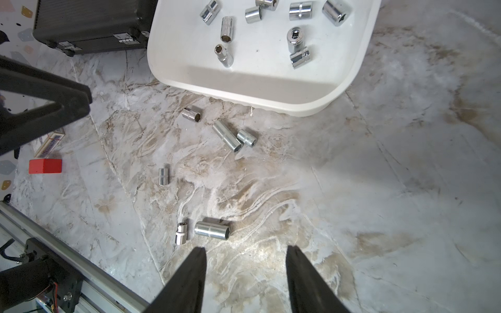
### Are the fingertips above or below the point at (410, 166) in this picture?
below

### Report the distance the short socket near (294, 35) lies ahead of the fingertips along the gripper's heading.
7.3 inches

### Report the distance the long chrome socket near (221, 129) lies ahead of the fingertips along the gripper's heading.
6.6 inches

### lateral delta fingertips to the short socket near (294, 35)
right 2.2 inches

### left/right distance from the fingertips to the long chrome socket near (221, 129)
left 1.4 inches

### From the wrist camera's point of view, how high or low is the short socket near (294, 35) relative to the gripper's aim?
up 4.5 inches

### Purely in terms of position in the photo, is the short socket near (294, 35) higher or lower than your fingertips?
higher

